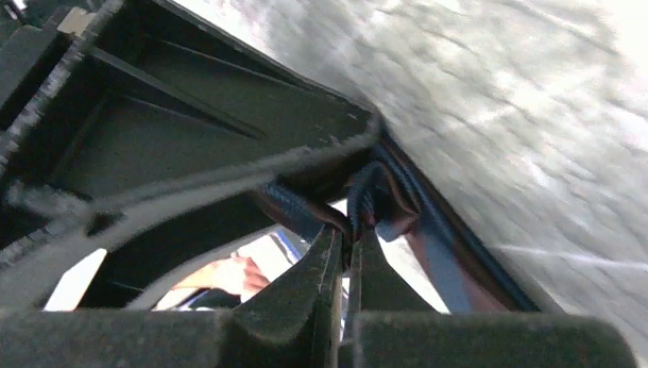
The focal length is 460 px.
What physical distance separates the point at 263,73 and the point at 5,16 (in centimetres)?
42.4

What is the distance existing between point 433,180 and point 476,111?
0.130 ft

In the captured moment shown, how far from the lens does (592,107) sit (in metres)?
0.078

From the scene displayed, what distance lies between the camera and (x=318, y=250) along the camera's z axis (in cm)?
11.6

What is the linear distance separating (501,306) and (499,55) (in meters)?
0.079

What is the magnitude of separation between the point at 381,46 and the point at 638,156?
0.228 feet

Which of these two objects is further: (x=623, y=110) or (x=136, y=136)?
(x=136, y=136)

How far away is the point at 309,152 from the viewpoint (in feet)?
0.443

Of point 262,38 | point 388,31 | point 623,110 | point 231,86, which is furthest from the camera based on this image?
point 262,38

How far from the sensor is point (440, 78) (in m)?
0.109

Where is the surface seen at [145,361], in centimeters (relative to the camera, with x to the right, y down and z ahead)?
(-1.2, 1.2, 3.3)

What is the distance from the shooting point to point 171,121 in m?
0.135

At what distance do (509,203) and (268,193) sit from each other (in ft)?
0.242

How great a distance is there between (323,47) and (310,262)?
7.8 centimetres

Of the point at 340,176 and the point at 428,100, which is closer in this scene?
the point at 428,100

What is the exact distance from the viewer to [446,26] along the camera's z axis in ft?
0.319

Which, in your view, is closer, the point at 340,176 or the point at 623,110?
the point at 623,110

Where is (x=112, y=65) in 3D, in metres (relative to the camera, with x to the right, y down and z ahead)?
(-0.055, -0.031, 0.125)

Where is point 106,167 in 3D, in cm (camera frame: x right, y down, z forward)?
(-5.7, -0.4, 12.7)

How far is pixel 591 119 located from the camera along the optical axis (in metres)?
0.079

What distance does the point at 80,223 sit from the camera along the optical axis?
111 mm

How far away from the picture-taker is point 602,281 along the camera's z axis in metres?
0.102

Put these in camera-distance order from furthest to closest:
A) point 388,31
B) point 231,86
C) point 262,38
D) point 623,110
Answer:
point 262,38
point 231,86
point 388,31
point 623,110
